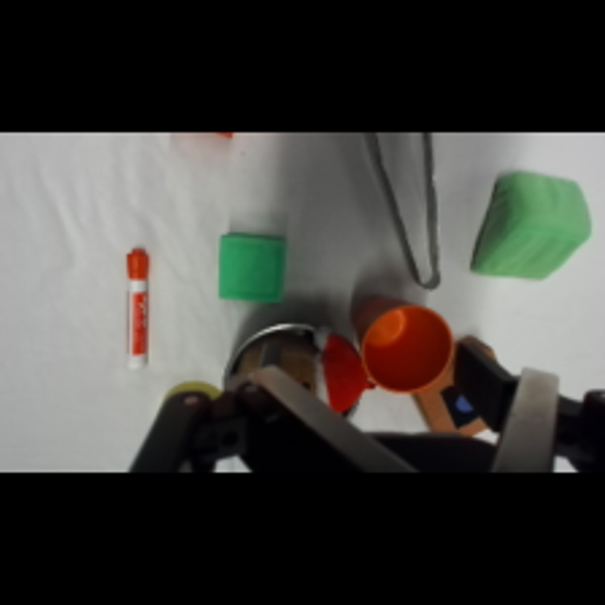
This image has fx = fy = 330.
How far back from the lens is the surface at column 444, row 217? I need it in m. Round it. Approx. 0.33 meters
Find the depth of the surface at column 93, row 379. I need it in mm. Approx. 354 millimeters
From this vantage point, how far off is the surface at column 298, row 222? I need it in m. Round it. Approx. 0.33 meters
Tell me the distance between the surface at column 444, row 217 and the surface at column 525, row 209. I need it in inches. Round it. Approx. 3 inches
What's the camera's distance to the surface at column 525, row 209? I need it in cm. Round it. Approx. 30 centimeters
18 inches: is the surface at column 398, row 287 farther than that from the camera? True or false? False
